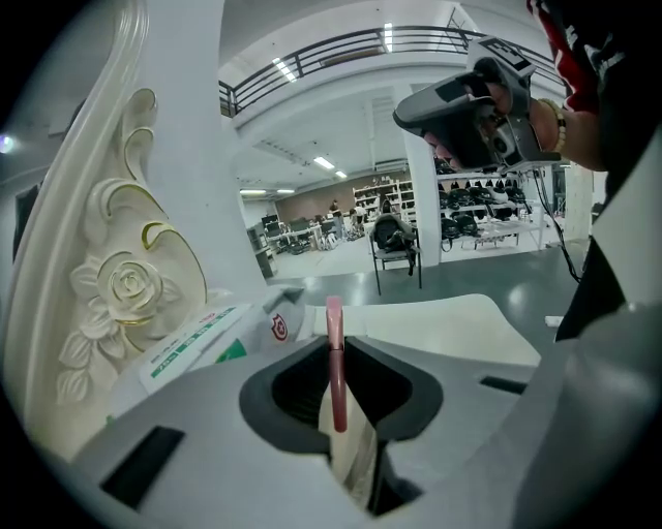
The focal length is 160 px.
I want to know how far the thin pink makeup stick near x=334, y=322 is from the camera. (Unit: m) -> Around 0.111 metres.
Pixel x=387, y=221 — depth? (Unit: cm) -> Roughly 163.2 centimetres.
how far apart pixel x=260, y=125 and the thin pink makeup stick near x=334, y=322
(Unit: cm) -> Approximately 287.4 centimetres.
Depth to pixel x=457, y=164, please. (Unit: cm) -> 14.0 centimetres from the camera.
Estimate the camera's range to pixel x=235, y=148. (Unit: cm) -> 200.8 centimetres.
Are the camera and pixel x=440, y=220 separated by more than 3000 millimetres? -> No.
